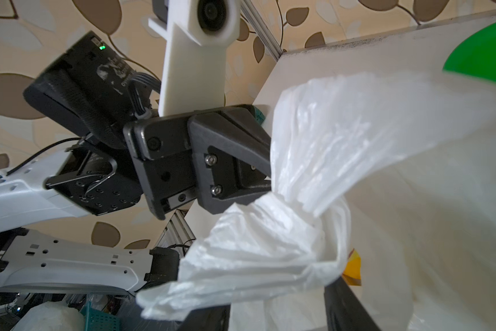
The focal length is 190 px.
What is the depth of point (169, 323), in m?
0.52
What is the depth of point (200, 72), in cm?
13.6
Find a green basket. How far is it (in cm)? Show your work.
Pixel: (102, 328)
Edge pixels: (85, 323), (119, 323)
Apparent size = 119 - 85 = 34 px
Actual size: about 10.1 cm
Distance from the camera = focal length * actual size / apparent size = 190 * 10.1 / 34 = 56.4 cm
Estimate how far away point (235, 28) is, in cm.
12.5
